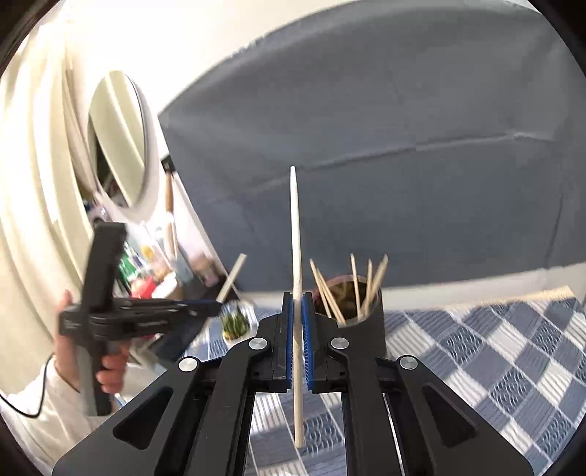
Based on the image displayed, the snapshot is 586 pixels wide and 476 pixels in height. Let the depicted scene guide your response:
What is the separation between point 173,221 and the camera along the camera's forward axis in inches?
22.13

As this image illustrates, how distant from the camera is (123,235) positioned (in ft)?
0.520

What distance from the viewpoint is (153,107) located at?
0.481 m

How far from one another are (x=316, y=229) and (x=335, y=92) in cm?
28.2

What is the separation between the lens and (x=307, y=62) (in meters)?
0.307

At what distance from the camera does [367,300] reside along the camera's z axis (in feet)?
0.992

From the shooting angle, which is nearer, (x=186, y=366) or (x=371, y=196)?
(x=186, y=366)

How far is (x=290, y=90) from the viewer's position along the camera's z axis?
1.144 ft

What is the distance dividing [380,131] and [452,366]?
41.8 cm

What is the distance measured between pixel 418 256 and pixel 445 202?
0.129 m

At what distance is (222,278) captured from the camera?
2.300ft

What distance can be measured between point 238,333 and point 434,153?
500mm

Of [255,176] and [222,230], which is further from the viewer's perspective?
[222,230]

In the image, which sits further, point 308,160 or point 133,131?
point 133,131

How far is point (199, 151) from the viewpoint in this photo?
501 millimetres

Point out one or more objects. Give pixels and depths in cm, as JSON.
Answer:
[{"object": "cup", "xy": [366, 326], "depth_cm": 26.6}]

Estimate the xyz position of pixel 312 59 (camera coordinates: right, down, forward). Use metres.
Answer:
(0.036, -0.329, 0.300)

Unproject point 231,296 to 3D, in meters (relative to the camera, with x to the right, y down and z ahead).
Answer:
(-0.202, 0.175, 0.727)
